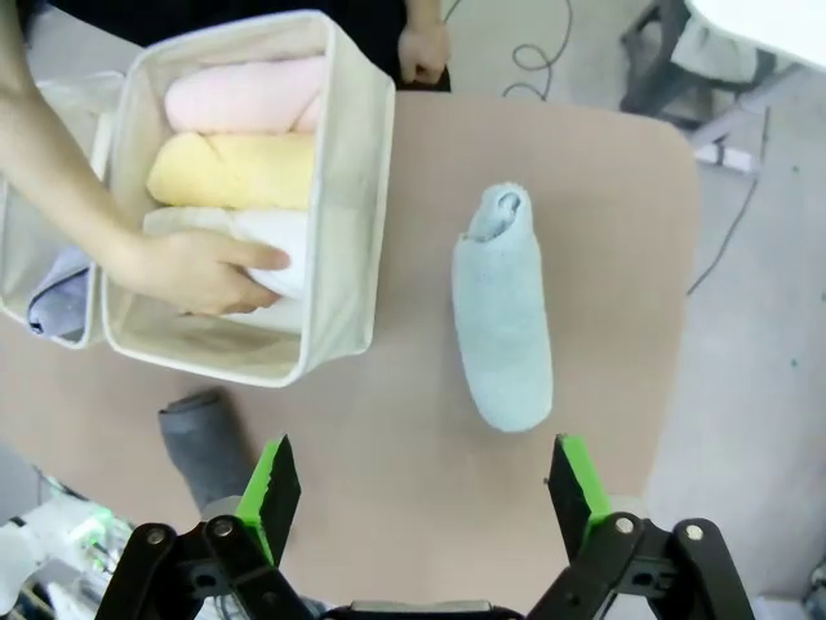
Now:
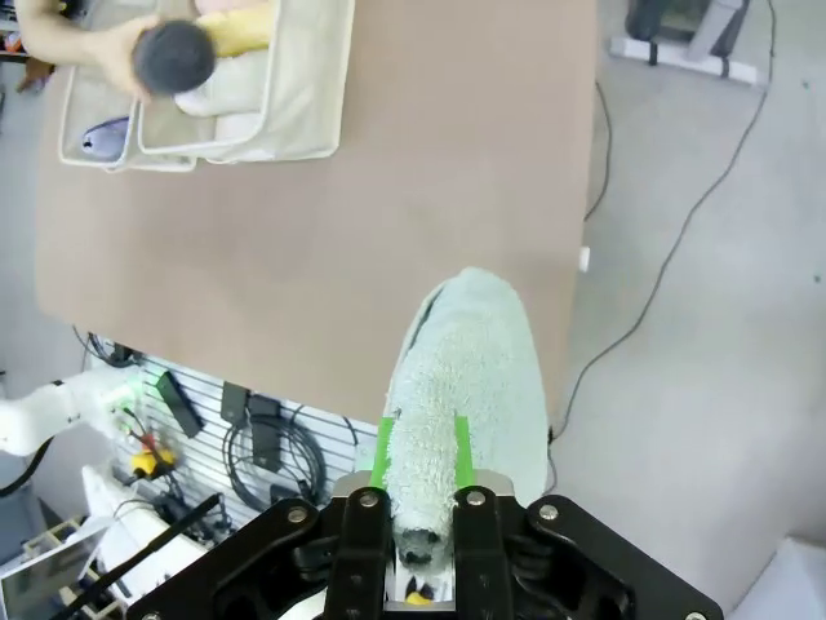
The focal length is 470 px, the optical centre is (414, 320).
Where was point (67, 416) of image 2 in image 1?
[35, 560]
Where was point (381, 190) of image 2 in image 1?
[430, 403]
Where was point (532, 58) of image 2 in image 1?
[625, 254]
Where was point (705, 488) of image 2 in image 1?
hidden
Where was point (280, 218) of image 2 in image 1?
[294, 417]
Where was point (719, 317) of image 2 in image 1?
[701, 407]
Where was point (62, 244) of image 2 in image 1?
[8, 369]
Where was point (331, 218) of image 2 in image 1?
[363, 427]
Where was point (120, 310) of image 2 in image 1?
[87, 467]
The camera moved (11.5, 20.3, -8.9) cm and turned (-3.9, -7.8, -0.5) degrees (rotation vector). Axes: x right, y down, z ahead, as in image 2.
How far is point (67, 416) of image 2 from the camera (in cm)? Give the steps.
Match in image 1: (35, 560)
Lens distortion: too large to triangulate
Depth: about 82.7 cm
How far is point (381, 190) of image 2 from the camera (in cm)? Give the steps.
Match in image 1: (430, 403)
Lens distortion: small
Corrected for the turn = (430, 403) rotated by (3.9, 7.8, 0.5) degrees = (494, 372)
Shift in y = 372 - 190 = 182 px
Pixels from centre = 372 - 320 = 52 px
Depth = (focal length * move down - pixels from centre * move ahead) / shift = (470 * 20.3 - 52 * (-8.9)) / 182 = (9541 - (-462.8)) / 182 = 10003.8 / 182 = 55.0 cm
